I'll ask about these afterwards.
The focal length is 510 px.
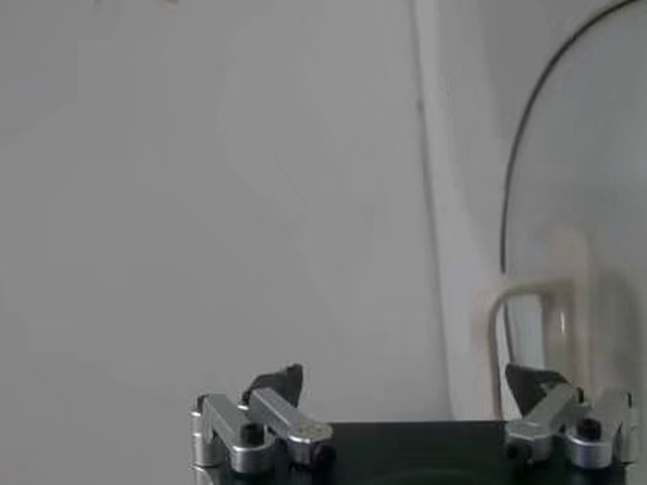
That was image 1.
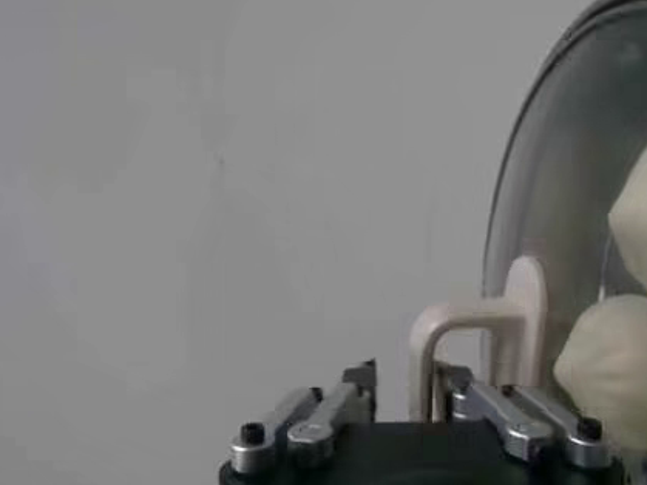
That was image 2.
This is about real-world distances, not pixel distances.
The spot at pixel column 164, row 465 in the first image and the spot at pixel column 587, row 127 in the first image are 0.585 meters apart.
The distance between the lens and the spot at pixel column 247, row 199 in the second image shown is 0.544 meters.
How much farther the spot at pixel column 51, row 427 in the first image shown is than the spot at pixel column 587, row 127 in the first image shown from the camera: 0.384 meters.
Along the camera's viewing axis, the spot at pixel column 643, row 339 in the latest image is 0.221 meters out.
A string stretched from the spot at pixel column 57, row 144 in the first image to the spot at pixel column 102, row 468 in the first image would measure 0.367 meters.
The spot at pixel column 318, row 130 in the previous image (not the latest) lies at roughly 0.551 meters from the camera.
